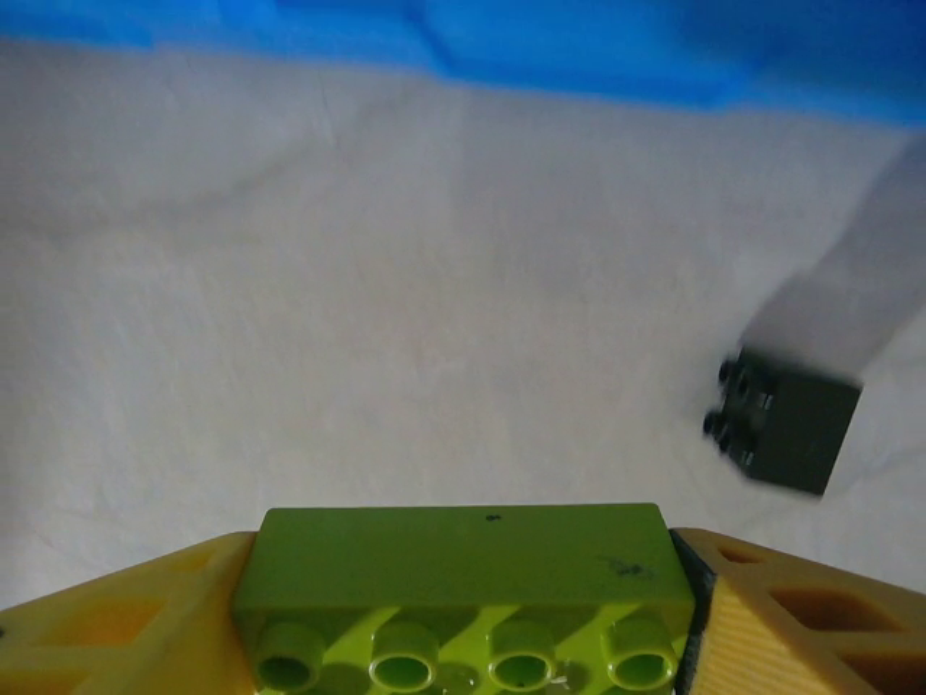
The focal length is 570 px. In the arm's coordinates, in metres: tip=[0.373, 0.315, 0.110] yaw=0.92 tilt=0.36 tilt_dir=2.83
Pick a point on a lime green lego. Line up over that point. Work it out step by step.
Lime green lego: at (450, 572)
Where the gripper would land: (465, 563)
Error right in the image ≈ -0.001 m
Error up in the image ≈ 0.004 m
Image right, in the arm's axes = (cos(yaw), sin(yaw)) = (cos(0.92), sin(0.92)) = (0.606, 0.796)
Image up, in the arm's axes = (-sin(yaw), cos(yaw)) = (-0.796, 0.606)
Move = error right * image right + error up * image up = -0.001 * (0.606, 0.796) + 0.004 * (-0.796, 0.606) = (-0.004, 0.002) m
Target = tip + move = (0.373, 0.315) + (-0.004, 0.002) = (0.369, 0.317) m
Length of the move = sqrt((-0.004)^2 + 0.002^2) = 0.004 m
Lined up before moving (within 0.02 m)? 0.004 < 0.02, so yes
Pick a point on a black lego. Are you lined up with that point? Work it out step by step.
Black lego: at (782, 420)
Where the gripper would land: (465, 563)
Error right in the image ≈ 0.072 m
Error up in the image ≈ 0.010 m
Image right, in the arm's axes = (cos(yaw), sin(yaw)) = (cos(0.92), sin(0.92)) = (0.606, 0.796)
Image up, in the arm's axes = (-sin(yaw), cos(yaw)) = (-0.796, 0.606)
Move = error right * image right + error up * image up = 0.072 * (0.606, 0.796) + 0.010 * (-0.796, 0.606) = (0.036, 0.063) m
Target = tip + move = (0.373, 0.315) + (0.036, 0.063) = (0.409, 0.378) m
Length of the move = sqrt(0.036^2 + 0.063^2) = 0.073 m
Lined up (within 0.02 m)? 0.073 >= 0.02, so no
